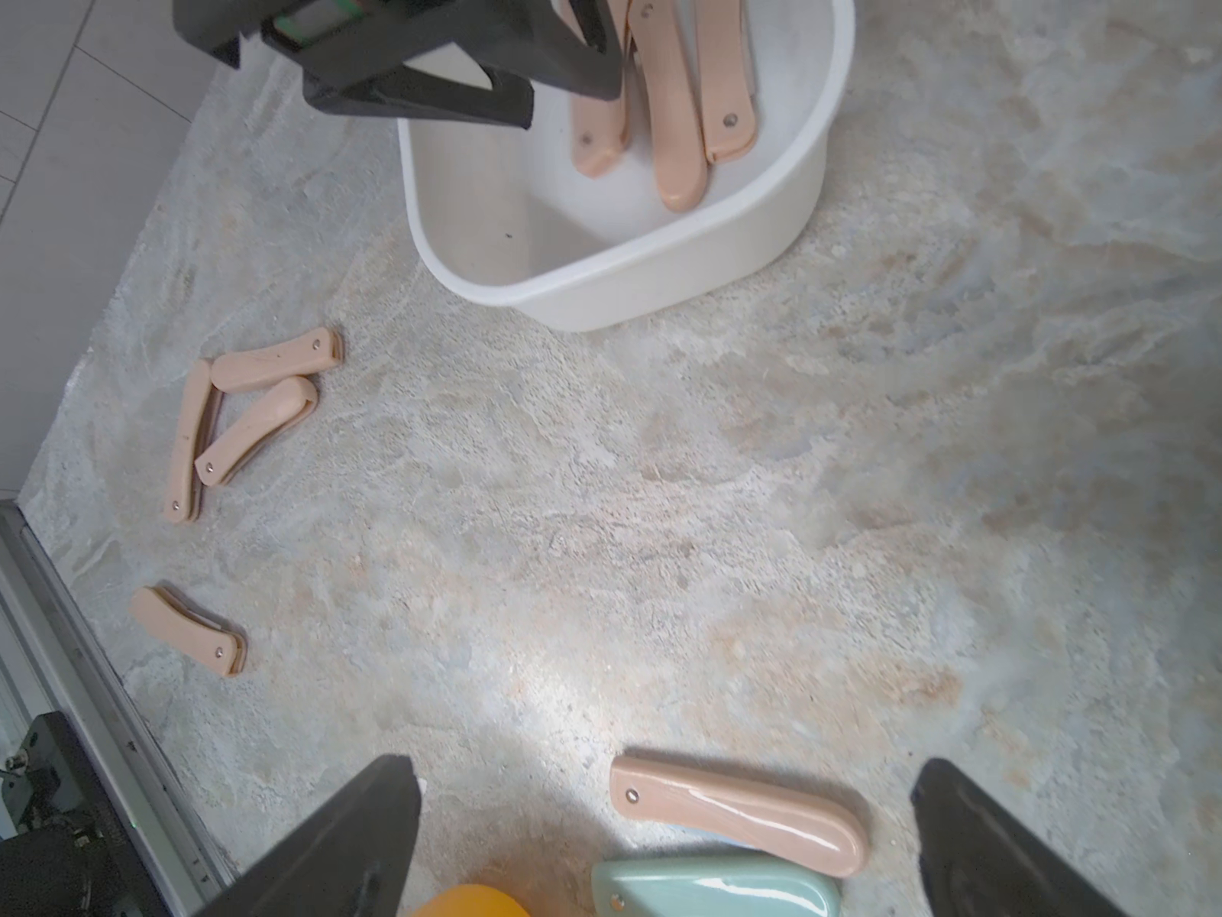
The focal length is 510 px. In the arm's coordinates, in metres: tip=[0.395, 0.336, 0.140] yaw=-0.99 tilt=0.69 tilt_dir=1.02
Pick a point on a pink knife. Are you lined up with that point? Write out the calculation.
Pink knife: at (741, 809)
Going straight down, the gripper lands at: (761, 661)
Offset right in the picture ≈ -0.008 m
Offset up in the picture ≈ -0.051 m
Picture right, in the arm's axes = (cos(yaw), sin(yaw)) = (cos(-0.99), sin(-0.99)) = (0.549, -0.836)
Picture up, in the arm's axes = (-sin(yaw), cos(yaw)) = (0.836, 0.549)
Move = offset right × picture right + offset up × picture up = -0.008 × (0.549, -0.836) + (-0.051) × (0.836, 0.549) = (-0.047, -0.021) m
Target = tip + move = (0.395, 0.336) + (-0.047, -0.021) = (0.348, 0.315) m
Distance to move = √((-0.047)² + (-0.021)²) = 0.051 m
Lined up (within 0.02 m)? 0.051 ≥ 0.02, so no
